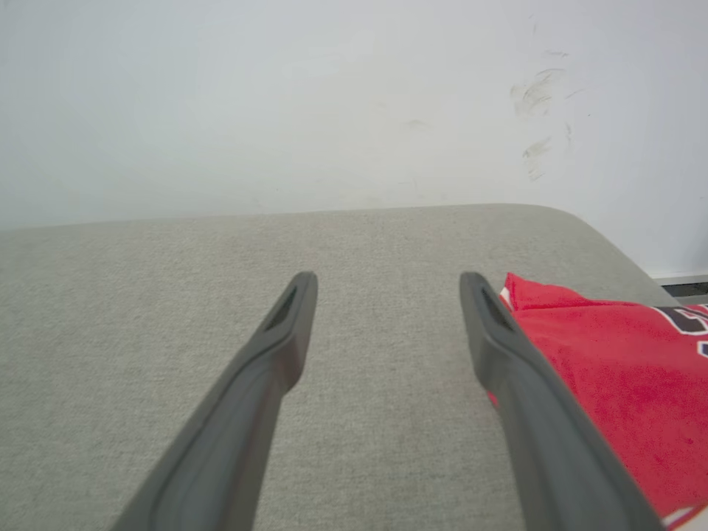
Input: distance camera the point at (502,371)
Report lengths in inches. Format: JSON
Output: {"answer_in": 3.0}
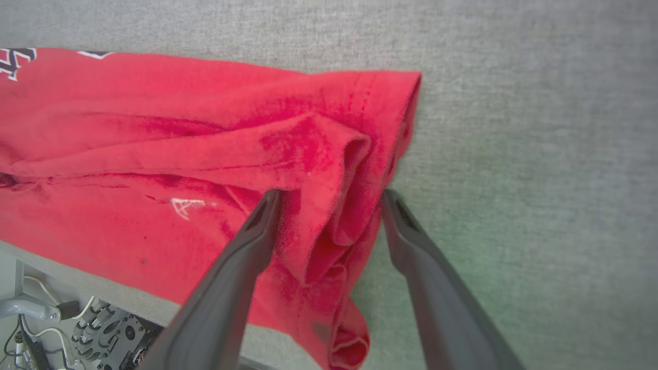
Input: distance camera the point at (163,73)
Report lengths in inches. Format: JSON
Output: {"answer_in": 4.7}
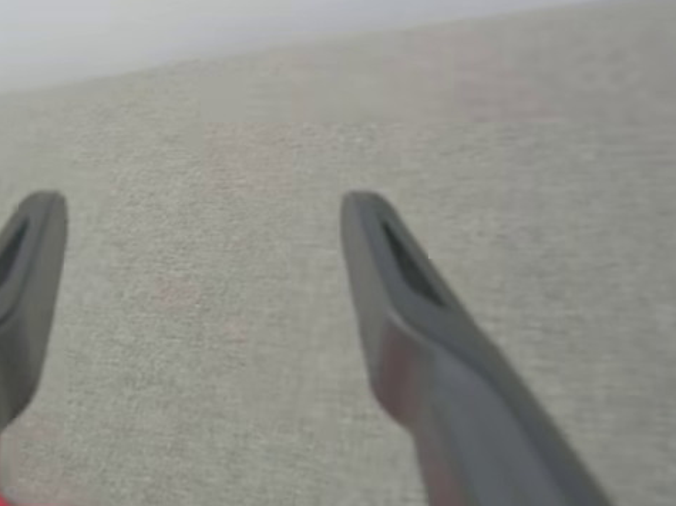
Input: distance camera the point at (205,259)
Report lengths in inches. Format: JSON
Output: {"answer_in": 12.3}
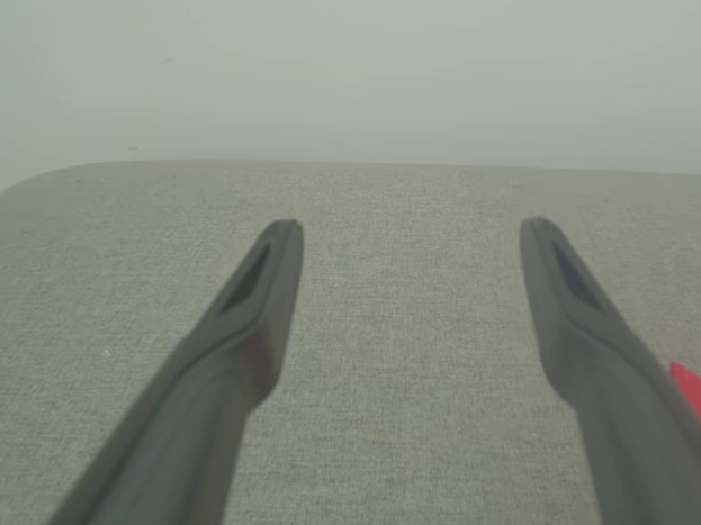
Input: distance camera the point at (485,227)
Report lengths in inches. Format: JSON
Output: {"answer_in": 15.2}
